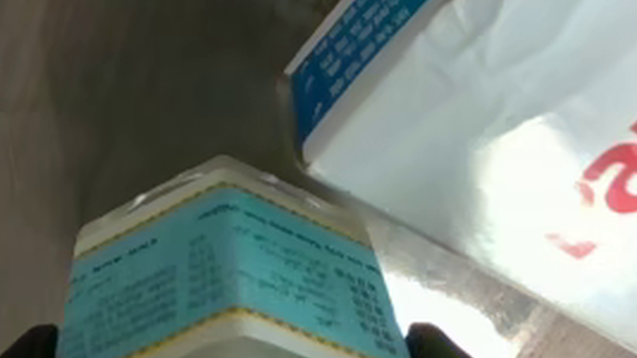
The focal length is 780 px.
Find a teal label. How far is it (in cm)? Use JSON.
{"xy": [227, 254], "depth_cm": 7.8}
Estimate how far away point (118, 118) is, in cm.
10.4
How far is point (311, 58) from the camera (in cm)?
8.3
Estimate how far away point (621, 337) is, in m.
0.08
